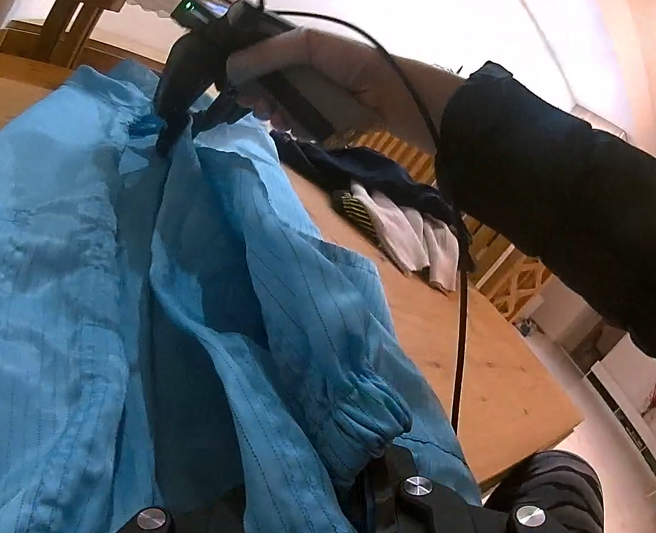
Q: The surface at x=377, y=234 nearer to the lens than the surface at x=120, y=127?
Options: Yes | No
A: No
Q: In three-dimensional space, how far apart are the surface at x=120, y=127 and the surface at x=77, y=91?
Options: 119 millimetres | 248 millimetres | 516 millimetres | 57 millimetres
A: 119 millimetres
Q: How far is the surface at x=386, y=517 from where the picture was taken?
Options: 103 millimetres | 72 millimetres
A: 72 millimetres
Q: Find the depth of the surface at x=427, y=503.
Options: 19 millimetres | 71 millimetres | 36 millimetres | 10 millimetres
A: 71 millimetres
